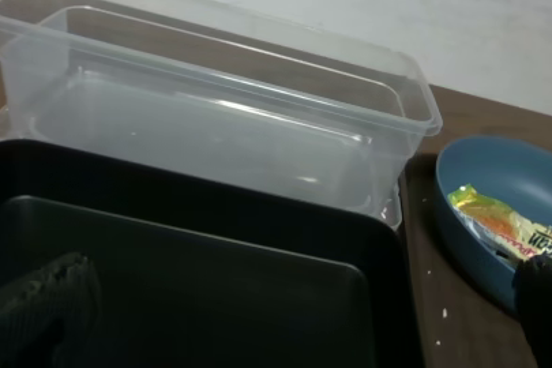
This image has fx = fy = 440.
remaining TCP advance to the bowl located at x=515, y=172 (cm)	30
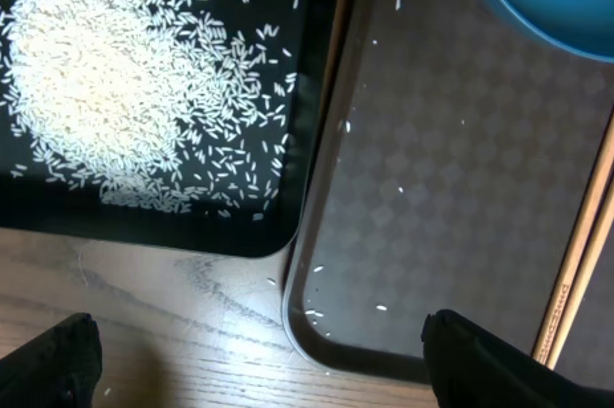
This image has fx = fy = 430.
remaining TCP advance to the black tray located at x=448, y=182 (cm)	17
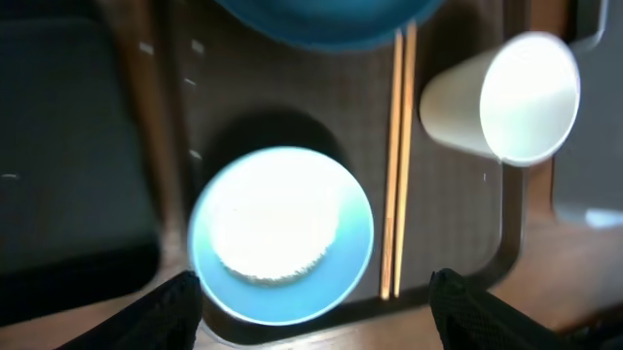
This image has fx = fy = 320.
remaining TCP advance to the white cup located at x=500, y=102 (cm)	12
